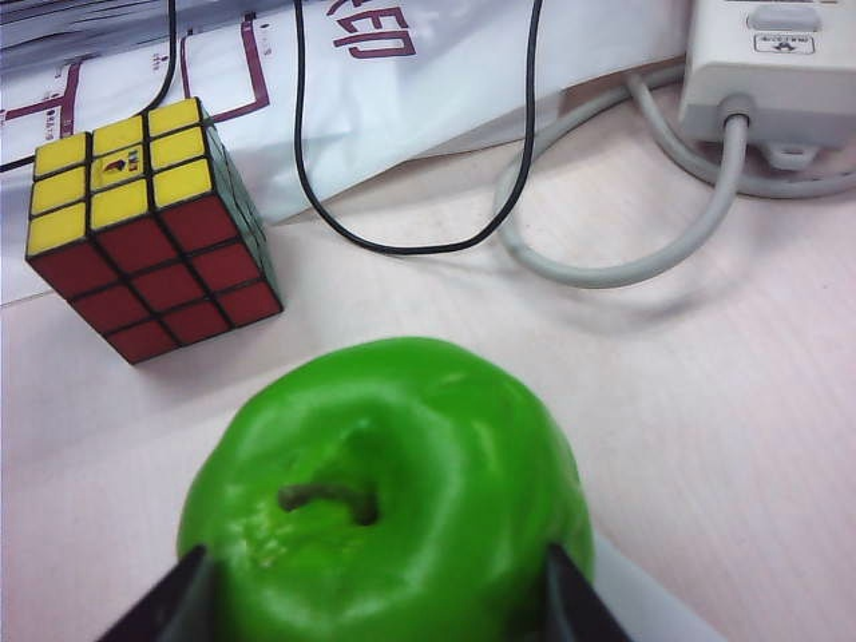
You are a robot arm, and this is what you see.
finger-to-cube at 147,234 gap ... 0.132 m
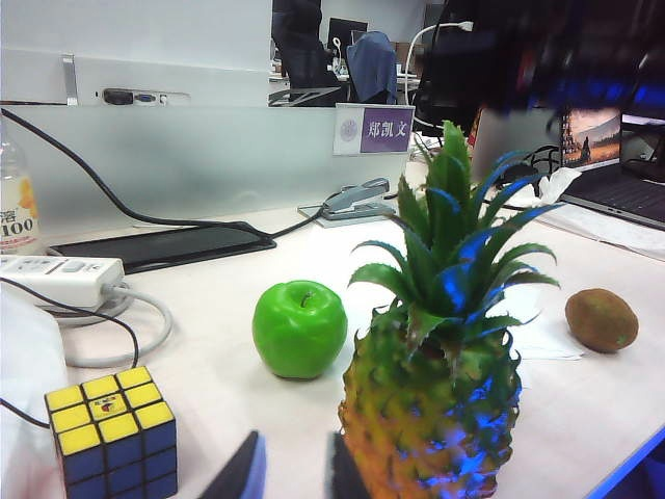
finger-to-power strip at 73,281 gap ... 0.407 m
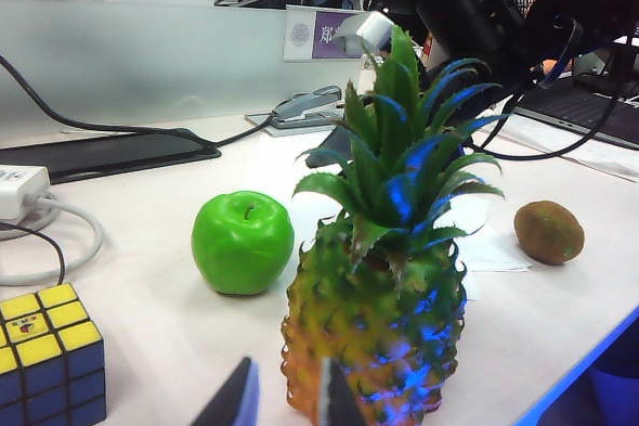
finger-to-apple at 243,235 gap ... 0.271 m
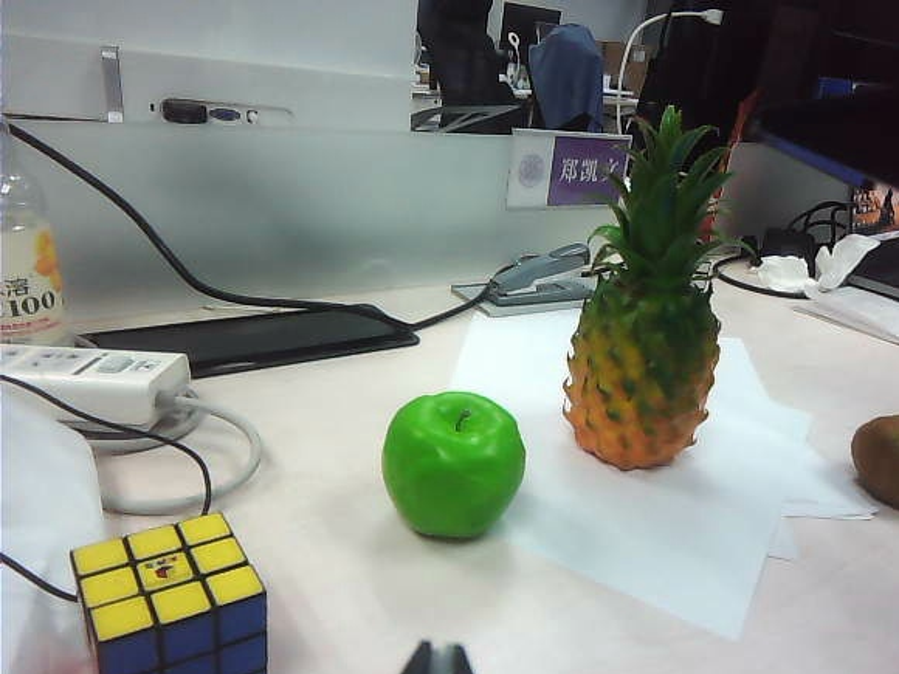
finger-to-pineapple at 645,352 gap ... 0.350 m
